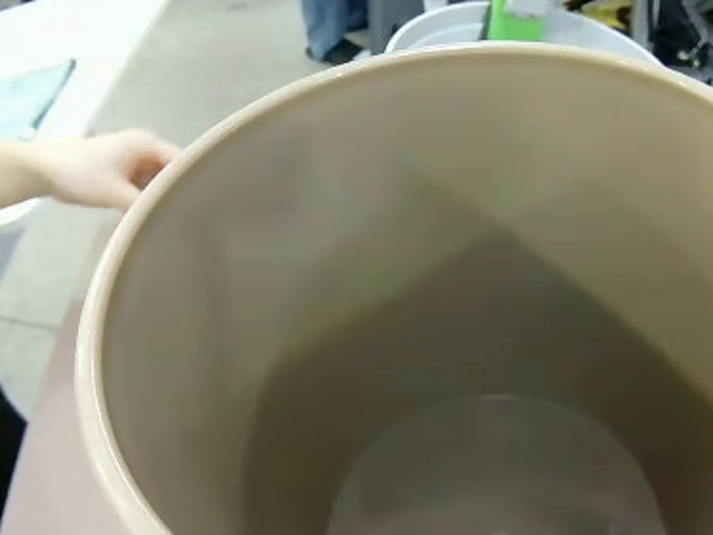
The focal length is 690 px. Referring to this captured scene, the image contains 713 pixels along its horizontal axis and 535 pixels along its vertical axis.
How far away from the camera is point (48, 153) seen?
1.761 ft

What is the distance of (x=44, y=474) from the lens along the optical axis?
0.450 meters

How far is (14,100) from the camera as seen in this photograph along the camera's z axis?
0.863m

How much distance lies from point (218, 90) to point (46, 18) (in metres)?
1.401

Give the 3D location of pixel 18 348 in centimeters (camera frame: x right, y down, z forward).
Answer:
(-93.8, 21.5, 175.9)

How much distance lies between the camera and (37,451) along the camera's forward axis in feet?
1.522

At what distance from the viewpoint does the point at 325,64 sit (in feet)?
7.874

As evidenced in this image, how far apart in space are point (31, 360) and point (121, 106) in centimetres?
112.6

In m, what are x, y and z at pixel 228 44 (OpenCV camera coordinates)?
(-0.521, -0.872, 2.632)

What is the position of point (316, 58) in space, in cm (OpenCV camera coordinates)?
(-15.5, -74.5, 241.5)

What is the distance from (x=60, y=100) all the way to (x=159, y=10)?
0.771 ft

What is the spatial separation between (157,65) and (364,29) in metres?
0.872

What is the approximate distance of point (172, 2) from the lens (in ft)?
9.857

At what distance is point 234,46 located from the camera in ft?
8.572

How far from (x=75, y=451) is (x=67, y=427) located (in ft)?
0.078

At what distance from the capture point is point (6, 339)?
5.873 feet

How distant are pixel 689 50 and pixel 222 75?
1618 millimetres

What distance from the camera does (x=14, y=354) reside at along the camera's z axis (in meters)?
1.749
